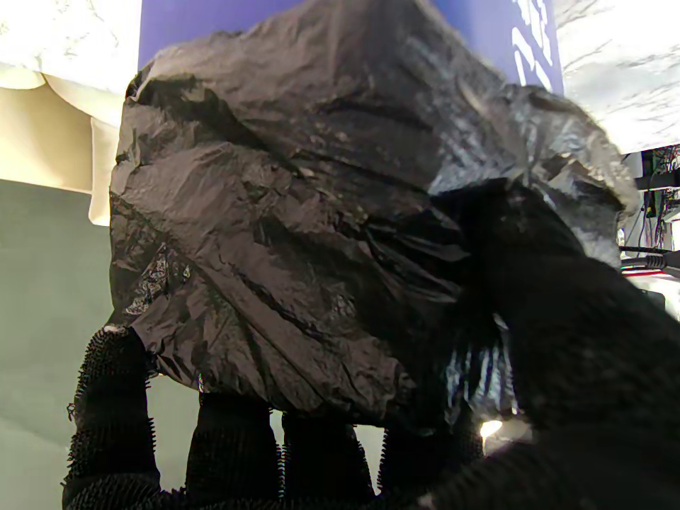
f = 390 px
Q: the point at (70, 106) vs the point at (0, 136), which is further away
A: The point at (70, 106).
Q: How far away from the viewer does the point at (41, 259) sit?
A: 44.9 centimeters.
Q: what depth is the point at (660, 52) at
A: 41.7 centimeters.
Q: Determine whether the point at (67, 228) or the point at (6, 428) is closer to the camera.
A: The point at (6, 428).
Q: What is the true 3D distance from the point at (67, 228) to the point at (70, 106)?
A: 16.4 centimeters.
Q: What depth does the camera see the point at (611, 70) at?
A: 44.7 centimeters.
